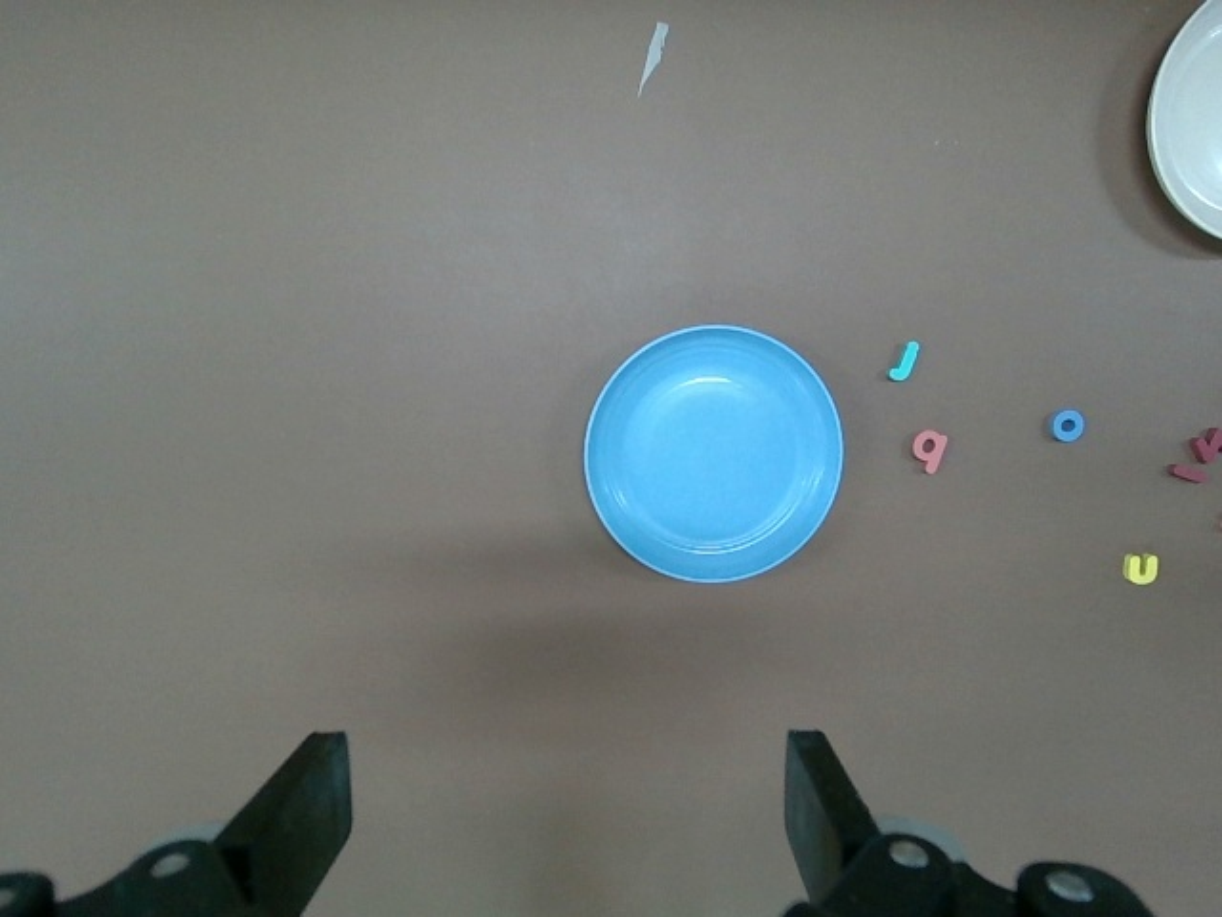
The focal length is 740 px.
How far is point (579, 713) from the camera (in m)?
0.62
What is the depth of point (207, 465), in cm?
58.5
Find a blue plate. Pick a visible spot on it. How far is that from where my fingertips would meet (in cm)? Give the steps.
Where the fingertips would meet: at (570, 746), depth ≈ 16.4 cm
Blue plate: at (715, 440), depth ≈ 58.4 cm
Forward = object depth − fingertip depth = 58.4 − 16.4 = 42.0 cm
Right of the fingertips ≈ 8.7 cm
Down from the fingertips ≈ -8.3 cm
Distance = √(forward² + right² + down²) = √(42.0² + 8.7² + (-8.3)²) = 43.7 cm
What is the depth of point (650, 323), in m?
0.57
